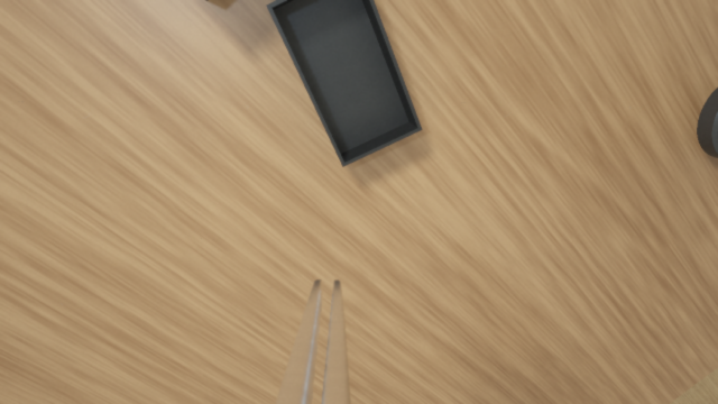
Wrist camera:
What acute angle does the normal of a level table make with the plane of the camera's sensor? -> 67 deg
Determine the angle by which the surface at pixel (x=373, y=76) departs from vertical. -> 90 deg
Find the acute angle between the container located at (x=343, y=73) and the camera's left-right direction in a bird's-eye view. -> 66 deg
